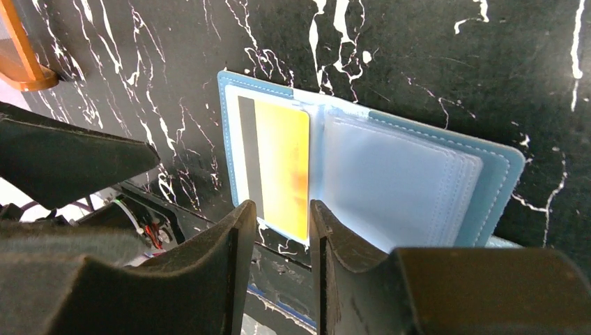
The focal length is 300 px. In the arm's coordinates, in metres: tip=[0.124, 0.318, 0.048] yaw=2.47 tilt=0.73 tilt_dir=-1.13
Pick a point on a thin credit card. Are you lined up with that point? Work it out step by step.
Thin credit card: pixel (274, 123)
Where the gripper would land if lowered straight down: (310, 182)
Offset right in the picture ≈ -0.025 m
Offset up in the picture ≈ 0.029 m
Picture right, in the arm's axes = (cos(yaw), sin(yaw)) = (cos(2.47), sin(2.47)) = (-0.783, 0.622)
Picture up, in the arm's axes = (-sin(yaw), cos(yaw)) = (-0.622, -0.783)
Move = offset right × picture right + offset up × picture up = -0.025 × (-0.783, 0.622) + 0.029 × (-0.622, -0.783) = (0.002, -0.038) m
New position = tip + move = (0.124, 0.318) + (0.002, -0.038) = (0.126, 0.280) m
Length of the move = √(0.002² + (-0.038)²) = 0.038 m
Lined up (within 0.02 m)? 0.038 ≥ 0.02, so no
